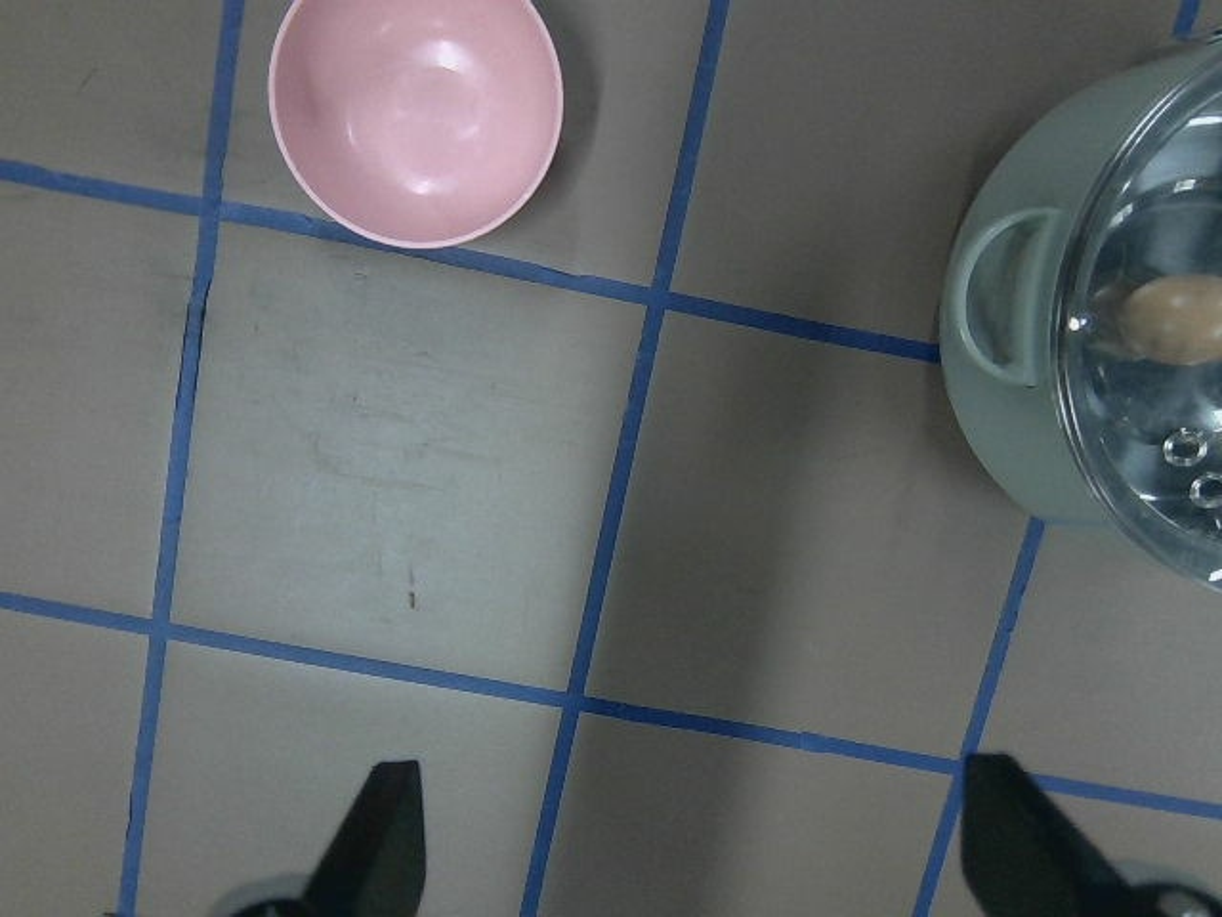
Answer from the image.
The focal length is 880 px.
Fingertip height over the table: 33.6 cm.
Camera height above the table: 48.4 cm.
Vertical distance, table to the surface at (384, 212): 2.9 cm.
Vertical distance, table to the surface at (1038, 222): 11.0 cm.
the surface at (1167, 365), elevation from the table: 5.5 cm.
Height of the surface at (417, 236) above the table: 4.5 cm.
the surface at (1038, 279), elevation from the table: 11.5 cm.
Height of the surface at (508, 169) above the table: 2.4 cm.
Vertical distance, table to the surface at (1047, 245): 11.7 cm.
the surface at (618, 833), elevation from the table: 0.0 cm.
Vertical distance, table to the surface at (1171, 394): 5.7 cm.
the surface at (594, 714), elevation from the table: 0.0 cm.
